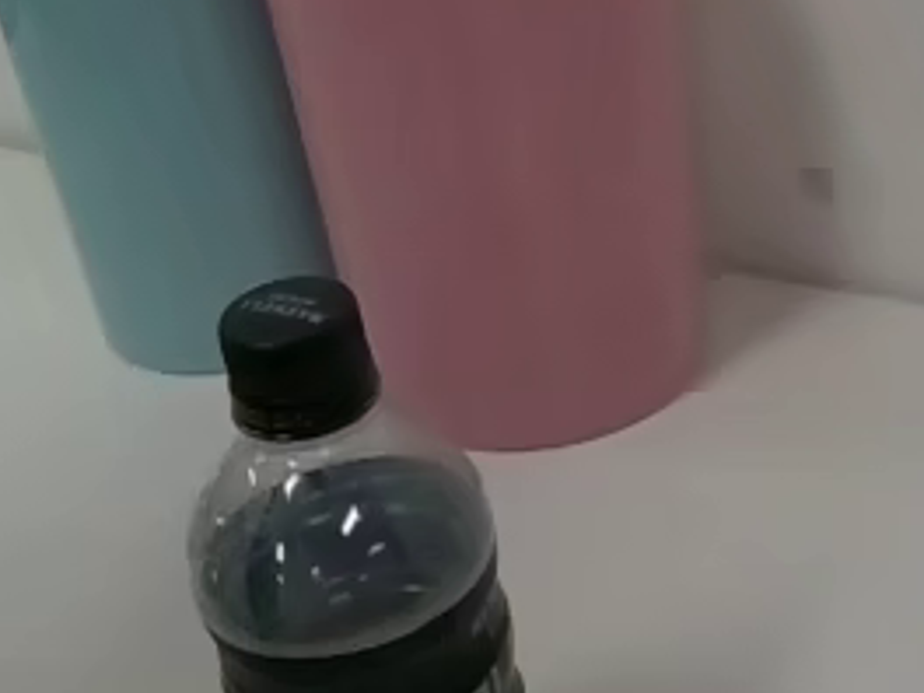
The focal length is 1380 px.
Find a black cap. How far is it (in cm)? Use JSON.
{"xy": [299, 348], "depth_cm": 27.8}
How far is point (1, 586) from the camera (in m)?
0.522
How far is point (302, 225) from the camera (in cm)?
62.2
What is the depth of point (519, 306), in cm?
51.6
